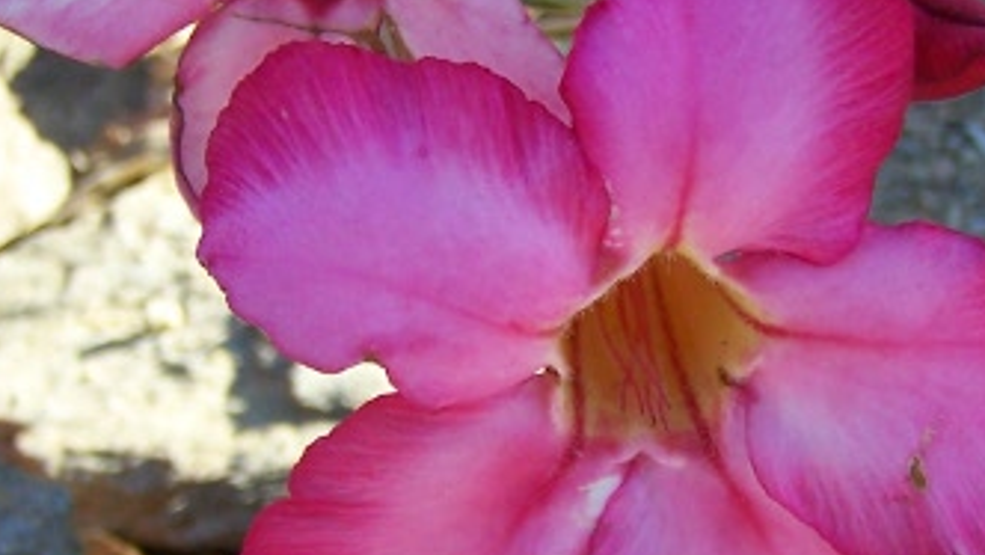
Measured from the camera, the point at 488,529 is 21.3 centimetres away.
In camera coordinates, the yellow flower center at 657,354 has a depth of 22.3 centimetres.
The distance of the pink petal at 752,63 from the yellow flower center at 657,354 is about 2.8 centimetres.
